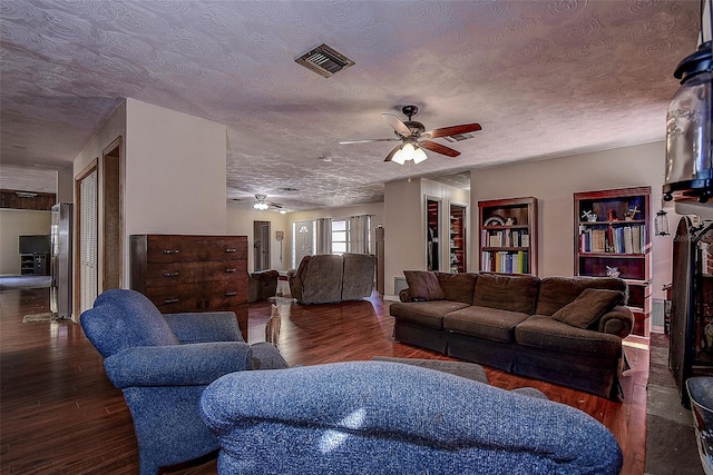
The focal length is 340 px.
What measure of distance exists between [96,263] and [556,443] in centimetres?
463

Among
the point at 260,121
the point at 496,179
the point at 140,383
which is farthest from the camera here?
the point at 496,179

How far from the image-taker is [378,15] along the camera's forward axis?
5.90 feet

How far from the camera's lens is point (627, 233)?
4.12m

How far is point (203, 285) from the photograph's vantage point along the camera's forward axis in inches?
110

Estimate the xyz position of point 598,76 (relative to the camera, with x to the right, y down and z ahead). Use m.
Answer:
(1.77, -1.18, 2.47)

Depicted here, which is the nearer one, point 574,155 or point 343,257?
point 574,155

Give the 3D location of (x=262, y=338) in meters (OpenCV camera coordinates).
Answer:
(-1.21, 1.30, 4.34)

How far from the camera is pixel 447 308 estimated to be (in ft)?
12.3

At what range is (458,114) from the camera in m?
3.22

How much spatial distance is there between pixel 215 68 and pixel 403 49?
1298 millimetres

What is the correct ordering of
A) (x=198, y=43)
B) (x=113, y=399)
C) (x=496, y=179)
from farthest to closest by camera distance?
(x=496, y=179) > (x=113, y=399) > (x=198, y=43)

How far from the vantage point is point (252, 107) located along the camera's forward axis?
304 centimetres

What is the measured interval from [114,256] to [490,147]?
4.57 meters

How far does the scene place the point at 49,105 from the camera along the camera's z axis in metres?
3.00

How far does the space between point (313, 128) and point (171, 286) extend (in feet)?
6.79

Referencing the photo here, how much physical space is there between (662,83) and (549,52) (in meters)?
1.17

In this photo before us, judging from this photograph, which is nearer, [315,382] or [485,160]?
[315,382]

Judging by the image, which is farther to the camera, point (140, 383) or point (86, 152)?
point (86, 152)

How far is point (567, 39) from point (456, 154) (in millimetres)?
1588

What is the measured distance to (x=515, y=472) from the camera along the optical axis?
1.94 feet

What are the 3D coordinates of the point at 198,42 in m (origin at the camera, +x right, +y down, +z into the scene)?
(-0.95, -1.18, 2.04)

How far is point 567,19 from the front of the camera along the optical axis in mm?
1833
